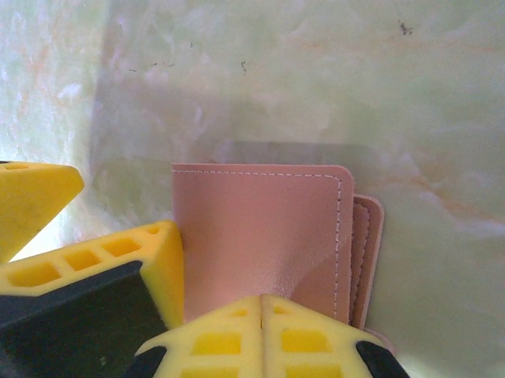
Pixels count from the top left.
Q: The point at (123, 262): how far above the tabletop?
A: 47 mm
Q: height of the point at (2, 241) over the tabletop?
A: 43 mm
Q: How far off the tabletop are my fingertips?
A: 21 mm
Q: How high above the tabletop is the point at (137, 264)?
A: 45 mm
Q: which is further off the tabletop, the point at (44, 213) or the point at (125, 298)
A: the point at (125, 298)
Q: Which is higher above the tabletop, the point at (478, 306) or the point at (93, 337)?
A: the point at (93, 337)
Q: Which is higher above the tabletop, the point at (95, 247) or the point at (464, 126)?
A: the point at (95, 247)
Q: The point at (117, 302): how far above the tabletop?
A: 53 mm
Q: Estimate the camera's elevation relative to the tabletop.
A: 93 mm
